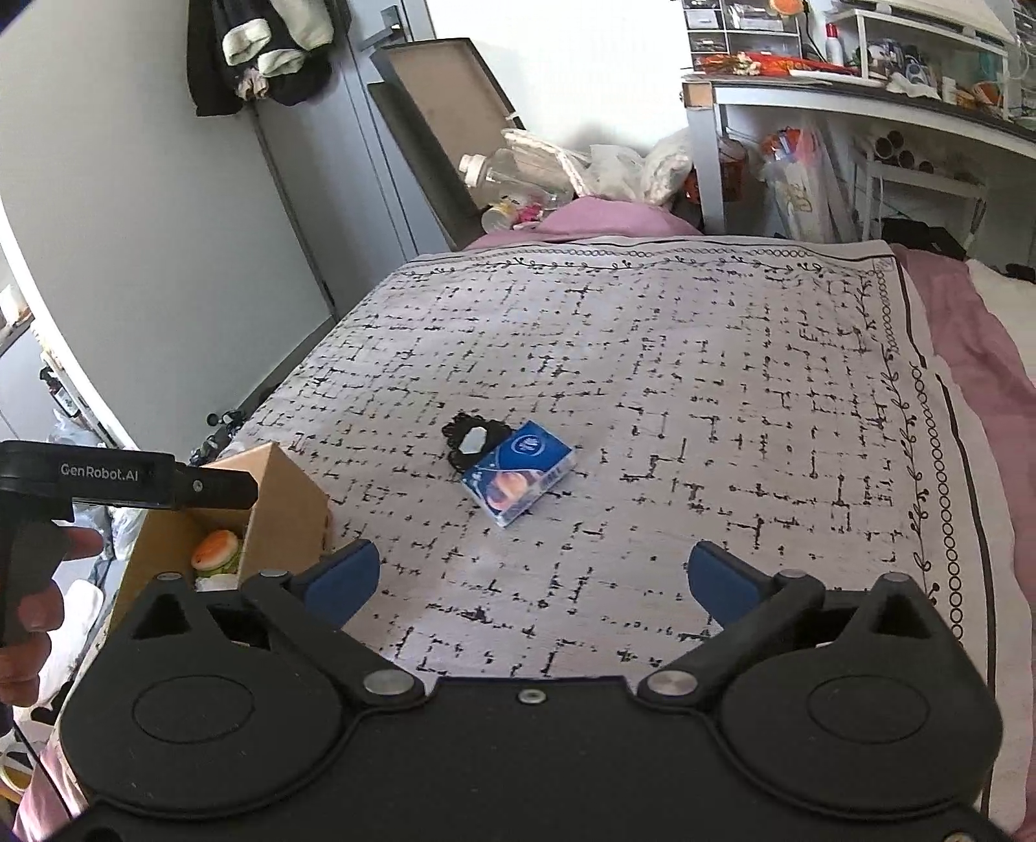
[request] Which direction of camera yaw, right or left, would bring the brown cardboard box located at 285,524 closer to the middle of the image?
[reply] Left
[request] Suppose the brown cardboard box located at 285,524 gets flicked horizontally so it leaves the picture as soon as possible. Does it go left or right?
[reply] Left
